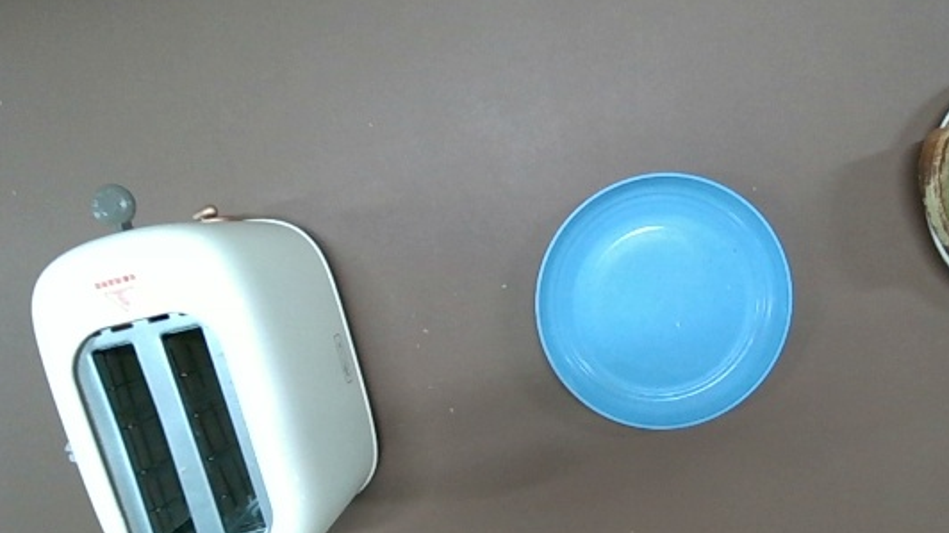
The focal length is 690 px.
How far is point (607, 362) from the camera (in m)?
0.558
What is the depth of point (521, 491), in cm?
58.1
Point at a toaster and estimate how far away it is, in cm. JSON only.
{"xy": [197, 344], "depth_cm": 40.9}
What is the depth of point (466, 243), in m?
0.548
